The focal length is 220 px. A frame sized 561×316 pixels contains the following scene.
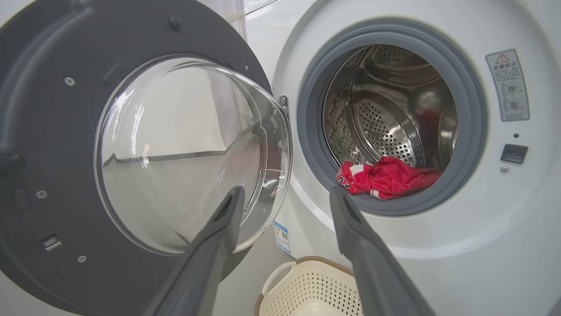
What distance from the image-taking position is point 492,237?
280mm

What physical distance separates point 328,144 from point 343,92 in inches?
11.07

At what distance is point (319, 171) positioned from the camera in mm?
513

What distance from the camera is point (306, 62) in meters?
0.429

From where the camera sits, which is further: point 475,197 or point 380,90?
point 380,90

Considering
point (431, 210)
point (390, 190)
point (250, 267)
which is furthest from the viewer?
point (250, 267)

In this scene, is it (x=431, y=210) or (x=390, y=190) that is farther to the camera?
(x=390, y=190)

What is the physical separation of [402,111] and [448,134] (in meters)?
0.144

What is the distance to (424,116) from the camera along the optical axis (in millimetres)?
612

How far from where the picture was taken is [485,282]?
0.303 metres

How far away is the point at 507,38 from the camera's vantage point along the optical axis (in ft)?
0.711

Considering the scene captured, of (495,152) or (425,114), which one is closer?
(495,152)

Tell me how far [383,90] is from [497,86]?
472 mm

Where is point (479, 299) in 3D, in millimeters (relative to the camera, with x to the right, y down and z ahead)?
(313, 194, 316)

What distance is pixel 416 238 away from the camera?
1.255ft

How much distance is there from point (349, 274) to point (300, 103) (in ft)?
1.347

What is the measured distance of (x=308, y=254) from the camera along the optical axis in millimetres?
633

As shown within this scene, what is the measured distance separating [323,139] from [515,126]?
358mm

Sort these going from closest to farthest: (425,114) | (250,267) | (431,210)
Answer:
(431,210), (425,114), (250,267)

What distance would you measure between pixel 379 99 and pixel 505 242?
0.547 m

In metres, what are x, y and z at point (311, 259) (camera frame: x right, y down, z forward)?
(0.085, 0.218, 0.556)

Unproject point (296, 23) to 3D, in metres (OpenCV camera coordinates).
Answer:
(0.032, -0.280, 0.392)

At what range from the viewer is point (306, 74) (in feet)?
1.417
